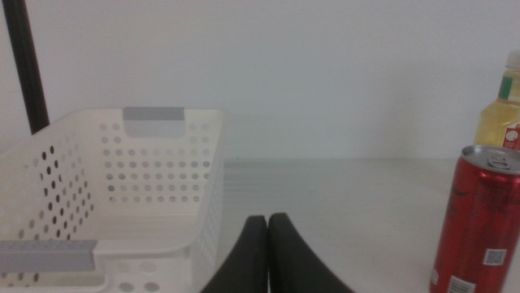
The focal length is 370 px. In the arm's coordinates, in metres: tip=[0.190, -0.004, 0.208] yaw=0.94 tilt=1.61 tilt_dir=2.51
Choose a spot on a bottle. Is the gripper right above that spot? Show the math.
Bottle: at (499, 122)
Going straight down, the gripper lands: below the picture
Gap right in the picture ~ 0.273 m
Gap up in the picture ~ 0.305 m
Picture right, in the arm's axes = (cos(yaw), sin(yaw)) = (cos(0.94), sin(0.94)) = (0.590, 0.808)
Picture up, in the arm's axes = (-sin(yaw), cos(yaw)) = (-0.808, 0.590)
Move = gap right * picture right + gap up * picture up = 0.273 * (0.590, 0.808) + 0.305 * (-0.808, 0.590) = (-0.085, 0.401) m
New position = tip + move = (0.190, -0.004) + (-0.085, 0.401) = (0.105, 0.397) m
Length of the move = sqrt((-0.085)**2 + 0.401**2) = 0.410 m
Lined up (within 0.02 m)? 0.410 >= 0.02, so no
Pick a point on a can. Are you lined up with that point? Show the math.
Can: at (481, 228)
Going straight down, the gripper lands: below the picture
Gap right in the picture ~ 0.162 m
Gap up in the picture ~ 0.137 m
Picture right, in the arm's axes = (cos(yaw), sin(yaw)) = (cos(0.94), sin(0.94)) = (0.590, 0.808)
Picture up, in the arm's axes = (-sin(yaw), cos(yaw)) = (-0.808, 0.590)
Move = gap right * picture right + gap up * picture up = 0.162 * (0.590, 0.808) + 0.137 * (-0.808, 0.590) = (-0.015, 0.212) m
New position = tip + move = (0.190, -0.004) + (-0.015, 0.212) = (0.175, 0.208) m
Length of the move = sqrt((-0.015)**2 + 0.212**2) = 0.213 m
Lined up (within 0.02 m)? 0.213 >= 0.02, so no
